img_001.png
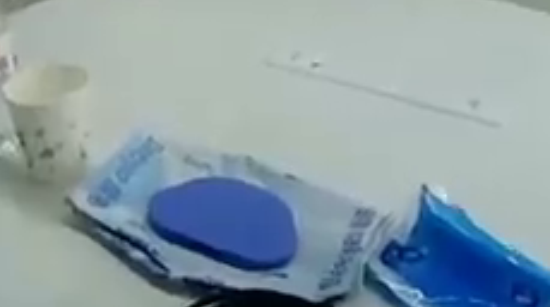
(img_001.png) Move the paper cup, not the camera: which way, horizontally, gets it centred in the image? Right.
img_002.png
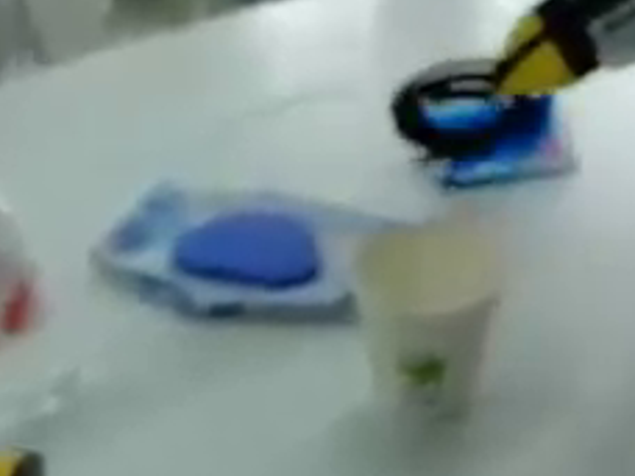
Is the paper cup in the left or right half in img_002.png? Right.
